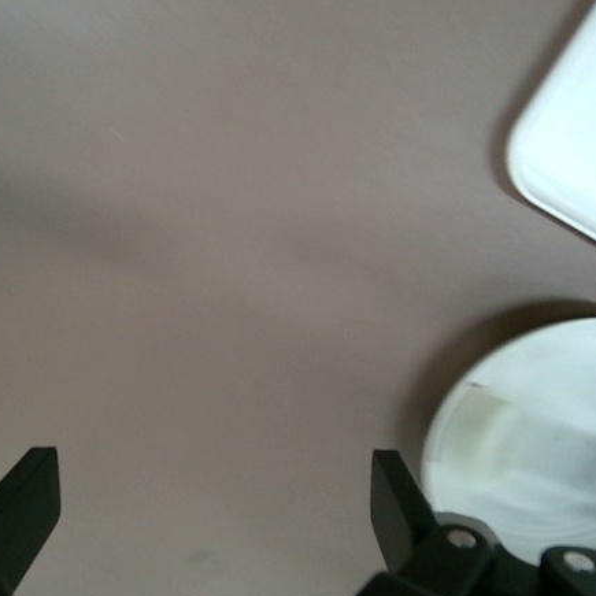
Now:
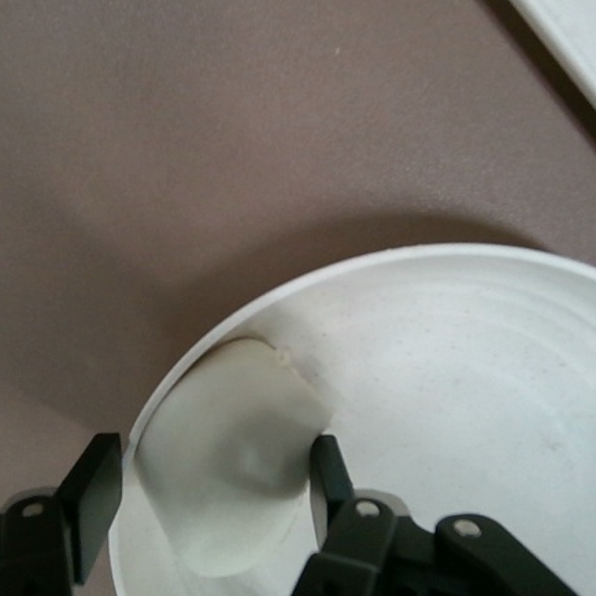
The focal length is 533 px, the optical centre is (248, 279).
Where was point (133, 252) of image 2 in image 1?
[403, 354]
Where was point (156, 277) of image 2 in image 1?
[415, 362]
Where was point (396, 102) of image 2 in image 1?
[508, 261]
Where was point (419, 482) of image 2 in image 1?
[562, 421]
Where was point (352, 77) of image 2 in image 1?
[487, 257]
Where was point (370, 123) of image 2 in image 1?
[499, 273]
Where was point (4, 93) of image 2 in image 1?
[335, 306]
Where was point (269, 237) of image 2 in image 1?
[463, 331]
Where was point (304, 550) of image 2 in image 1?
[513, 467]
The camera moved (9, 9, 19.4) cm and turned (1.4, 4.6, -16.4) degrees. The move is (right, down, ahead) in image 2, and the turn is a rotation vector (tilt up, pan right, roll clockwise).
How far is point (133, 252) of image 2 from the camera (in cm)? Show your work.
Same point in image 1: (403, 354)
Lens distortion: small
Without the rotation = (403, 354) rotated by (-1.4, -4.6, 16.4) degrees = (330, 400)
Parallax in x = 330 - 133 = 197 px
Pixels from centre = 330 - 248 = 82 px
Depth = (focal length · move right - pixels from centre · move ahead) / parallax = (533 · 9 - 82 · 19.4) / 197 = (4797 - 1590.8) / 197 = 3206.2 / 197 = 16.3 cm
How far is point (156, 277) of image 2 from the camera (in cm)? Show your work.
Same point in image 1: (415, 362)
Lens distortion: small
Without the rotation = (415, 362) rotated by (-1.4, -4.6, 16.4) degrees = (339, 411)
Parallax in x = 339 - 156 = 183 px
Pixels from centre = 339 - 248 = 91 px
Depth = (focal length · move right - pixels from centre · move ahead) / parallax = (533 · 9 - 91 · 19.4) / 183 = (4797 - 1765.4) / 183 = 3031.6 / 183 = 16.6 cm
